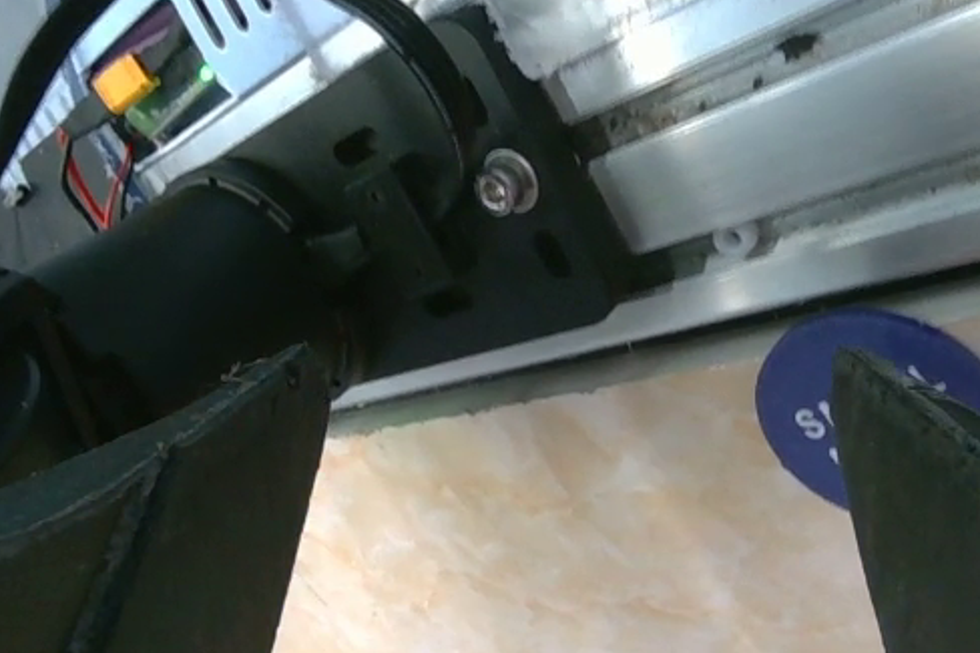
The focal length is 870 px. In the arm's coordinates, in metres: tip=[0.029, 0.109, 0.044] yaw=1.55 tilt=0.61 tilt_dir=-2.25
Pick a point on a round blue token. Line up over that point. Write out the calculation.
Round blue token: at (792, 392)
Spot straight below the gripper: (665, 258)
Error right in the image ≈ 0.030 m
Error up in the image ≈ -0.019 m
Image right, in the arm's axes = (cos(yaw), sin(yaw)) = (cos(1.55), sin(1.55)) = (0.021, 1.000)
Image up, in the arm's axes = (-sin(yaw), cos(yaw)) = (-1.000, 0.021)
Move = error right × image right + error up × image up = 0.030 × (0.021, 1.000) + (-0.019) × (-1.000, 0.021) = (0.020, 0.030) m
Target = tip + move = (0.029, 0.109) + (0.020, 0.030) = (0.049, 0.139) m
Length of the move = √(0.020² + 0.030²) = 0.036 m
Lined up before moving (within 0.02 m)? 0.036 ≥ 0.02, so no
